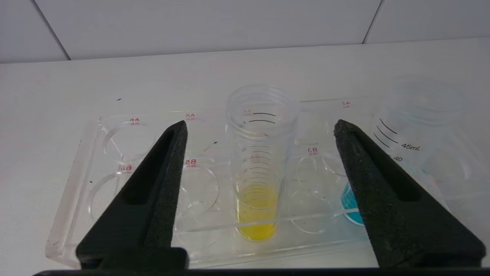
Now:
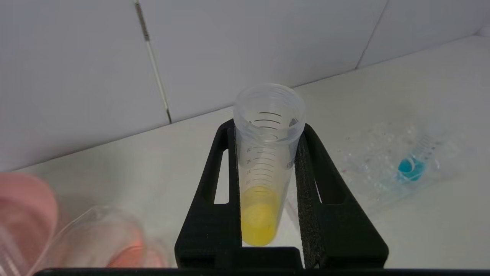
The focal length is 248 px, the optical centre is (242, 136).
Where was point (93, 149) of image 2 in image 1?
out of view
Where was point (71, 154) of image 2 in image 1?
out of view
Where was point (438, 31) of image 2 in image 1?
out of view
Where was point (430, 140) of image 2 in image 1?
[442, 167]
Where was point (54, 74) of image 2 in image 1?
out of view
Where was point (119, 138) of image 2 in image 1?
out of view
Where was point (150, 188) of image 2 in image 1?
out of view
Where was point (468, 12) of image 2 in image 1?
out of view
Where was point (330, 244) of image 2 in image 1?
on the gripper
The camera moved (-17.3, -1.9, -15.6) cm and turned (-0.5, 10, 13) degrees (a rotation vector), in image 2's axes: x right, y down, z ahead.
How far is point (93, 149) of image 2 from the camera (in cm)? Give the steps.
Same point in image 1: out of view, so can't triangulate
Estimated depth ≈ 38.6 cm
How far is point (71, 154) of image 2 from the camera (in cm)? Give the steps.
Same point in image 1: out of view, so can't triangulate
Estimated depth ≈ 38.0 cm
